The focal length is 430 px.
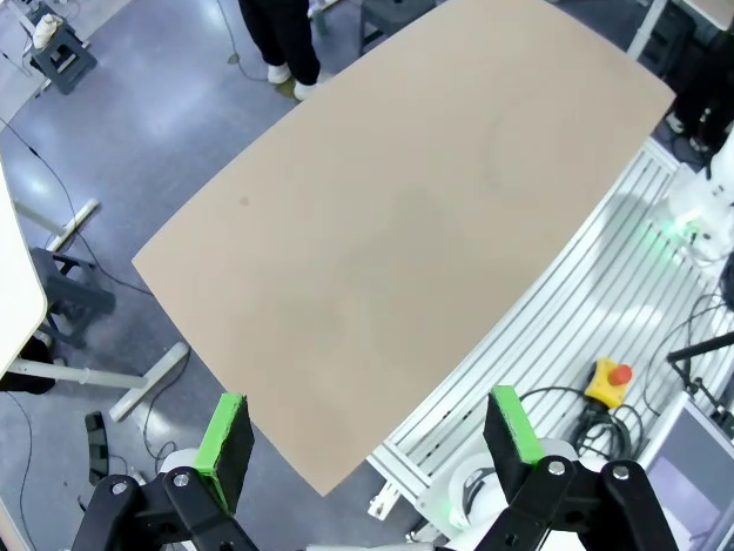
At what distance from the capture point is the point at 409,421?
0.79 metres

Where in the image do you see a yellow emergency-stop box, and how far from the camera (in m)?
(607,383), 0.706 m

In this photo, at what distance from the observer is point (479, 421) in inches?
30.74

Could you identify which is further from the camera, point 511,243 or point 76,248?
point 76,248

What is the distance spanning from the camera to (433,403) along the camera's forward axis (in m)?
0.80

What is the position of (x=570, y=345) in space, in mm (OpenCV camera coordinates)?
(418, 144, 802)

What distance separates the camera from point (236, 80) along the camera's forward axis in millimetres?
2062

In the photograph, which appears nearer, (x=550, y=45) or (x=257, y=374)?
(x=257, y=374)

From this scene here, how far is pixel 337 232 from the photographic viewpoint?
2.516 ft

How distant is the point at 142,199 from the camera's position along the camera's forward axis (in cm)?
190.0

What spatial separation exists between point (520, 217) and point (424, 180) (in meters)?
0.19

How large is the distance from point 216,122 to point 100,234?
0.83 m

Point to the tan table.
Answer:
[405,229]

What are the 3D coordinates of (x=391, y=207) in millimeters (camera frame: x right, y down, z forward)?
(45, -124, 771)

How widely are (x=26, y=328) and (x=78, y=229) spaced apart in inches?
55.01

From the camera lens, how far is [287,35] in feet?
4.76

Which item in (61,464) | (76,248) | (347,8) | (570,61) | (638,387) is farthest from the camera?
(347,8)

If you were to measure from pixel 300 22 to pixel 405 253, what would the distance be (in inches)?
46.15

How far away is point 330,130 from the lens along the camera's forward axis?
0.83 m
